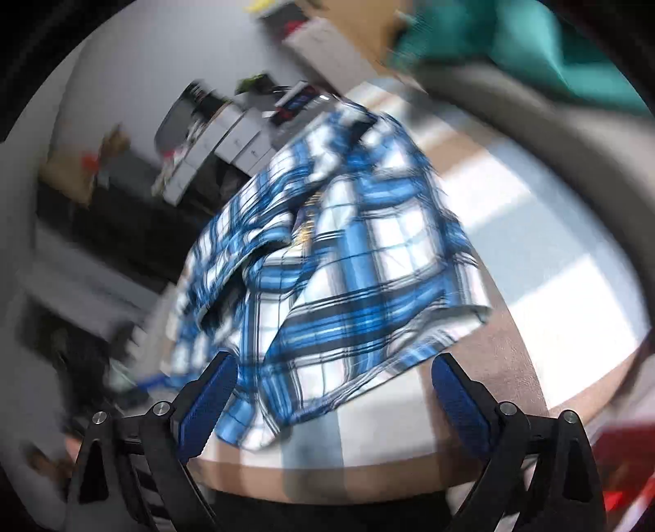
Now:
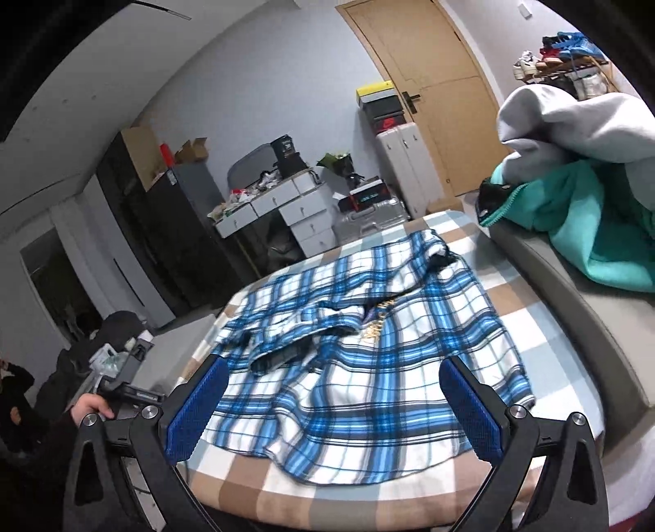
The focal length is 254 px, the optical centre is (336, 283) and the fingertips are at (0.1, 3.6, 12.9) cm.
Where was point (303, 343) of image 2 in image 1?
[239, 280]
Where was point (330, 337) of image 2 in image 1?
[258, 262]
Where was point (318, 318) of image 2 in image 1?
[243, 245]
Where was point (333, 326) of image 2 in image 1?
[255, 248]
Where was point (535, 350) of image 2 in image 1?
[512, 205]
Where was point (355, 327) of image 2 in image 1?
[282, 239]
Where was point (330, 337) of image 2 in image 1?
[258, 261]
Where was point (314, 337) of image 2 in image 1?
[242, 270]
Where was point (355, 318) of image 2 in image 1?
[280, 229]
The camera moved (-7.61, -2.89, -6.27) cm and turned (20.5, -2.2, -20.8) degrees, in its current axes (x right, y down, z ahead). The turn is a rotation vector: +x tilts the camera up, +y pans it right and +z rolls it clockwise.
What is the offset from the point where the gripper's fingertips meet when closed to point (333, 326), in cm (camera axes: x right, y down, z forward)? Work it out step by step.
Match in image 1: (255, 248)
Lens distortion: small
Corrected for the turn = (255, 248) rotated by (-20.5, 2.2, 20.8) degrees = (267, 313)
Shift in x = 267 - 333 = -66 px
Pixels from centre = 267 - 336 = -69 px
Depth = (focal length × move right - pixels from centre × move ahead) / shift = (254 × (-7.61) - (-69) × (-6.27)) / (-66) = (-1932.94 - 432.63) / (-66) = -2365.57 / (-66) = 35.8 cm
Right of the camera = (x - centre x) × depth / focal length = (333 - 336) × 35.8 / 254 = -0.4 cm
Down from the camera = (y - centre y) × depth / focal length = (326 - 283) × 35.8 / 254 = 6.1 cm
From the fingertips = (right, down, depth) - fingertips = (-0.4, 6.1, 35.8) - (0.1, 3.6, 12.9) = (-0.5, 2.5, 22.9) cm
Is that point where the fingertips would close? no
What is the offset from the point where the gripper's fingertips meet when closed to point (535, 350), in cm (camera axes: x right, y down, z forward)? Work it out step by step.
Match in image 1: (512, 205)
Lens distortion: too large to triangulate
Depth by eye ≈ 19.4 cm
Right of the camera ≈ 20.6 cm
Down from the camera ≈ 7.0 cm
From the fingertips = (right, down, depth) - fingertips = (20.6, 7.0, 19.4) - (0.1, 3.6, 12.9) = (20.5, 3.4, 6.5) cm
Is that point where the fingertips would close? no
